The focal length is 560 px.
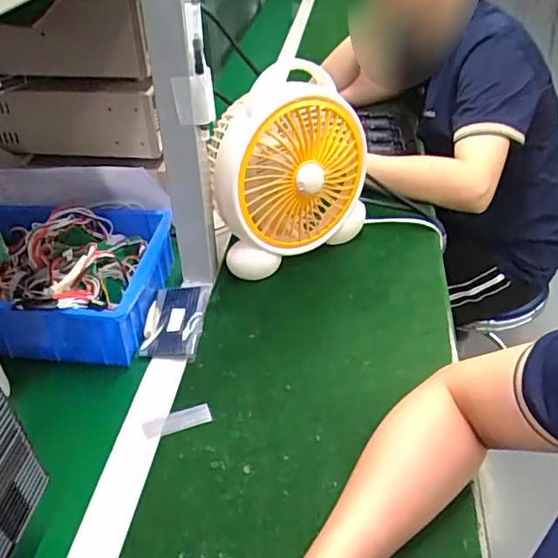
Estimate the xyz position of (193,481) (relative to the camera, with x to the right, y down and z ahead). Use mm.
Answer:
(-77, 185, 511)

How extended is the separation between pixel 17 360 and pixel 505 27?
2.837 feet

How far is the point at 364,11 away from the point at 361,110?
193mm

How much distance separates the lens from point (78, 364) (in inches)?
24.85

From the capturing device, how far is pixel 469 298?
3.566 ft

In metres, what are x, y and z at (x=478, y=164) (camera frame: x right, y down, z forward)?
(0.313, -0.180, 0.879)

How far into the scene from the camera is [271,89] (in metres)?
0.65

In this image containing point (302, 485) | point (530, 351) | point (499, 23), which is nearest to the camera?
point (530, 351)

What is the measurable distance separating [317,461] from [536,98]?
72.2 cm

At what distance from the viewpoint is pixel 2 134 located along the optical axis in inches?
30.58

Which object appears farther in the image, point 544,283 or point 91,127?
point 544,283

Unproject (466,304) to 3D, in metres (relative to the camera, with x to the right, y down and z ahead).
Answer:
(0.364, 0.050, 1.090)

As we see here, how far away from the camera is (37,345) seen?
62.8 centimetres

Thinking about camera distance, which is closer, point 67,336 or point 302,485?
point 302,485

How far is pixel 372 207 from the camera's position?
2.665 feet

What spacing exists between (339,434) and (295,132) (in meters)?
0.35

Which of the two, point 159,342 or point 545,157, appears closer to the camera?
point 159,342

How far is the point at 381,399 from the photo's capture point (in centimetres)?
58.1

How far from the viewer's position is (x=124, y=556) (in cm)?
45.7

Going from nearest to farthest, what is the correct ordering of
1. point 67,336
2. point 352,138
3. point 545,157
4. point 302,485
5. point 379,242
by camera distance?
1. point 302,485
2. point 67,336
3. point 352,138
4. point 379,242
5. point 545,157

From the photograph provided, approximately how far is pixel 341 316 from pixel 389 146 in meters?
0.47

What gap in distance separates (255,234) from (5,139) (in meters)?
0.39

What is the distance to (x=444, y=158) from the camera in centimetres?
89.5
